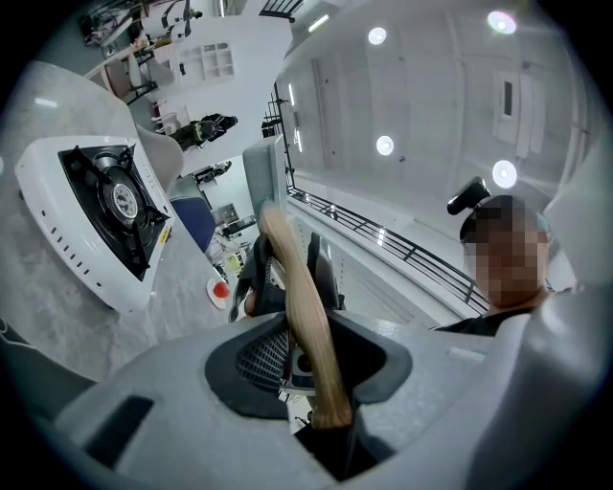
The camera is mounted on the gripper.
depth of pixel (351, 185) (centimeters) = 602
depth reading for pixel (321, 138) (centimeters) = 650
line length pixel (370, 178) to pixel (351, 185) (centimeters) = 89
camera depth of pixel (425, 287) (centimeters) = 168
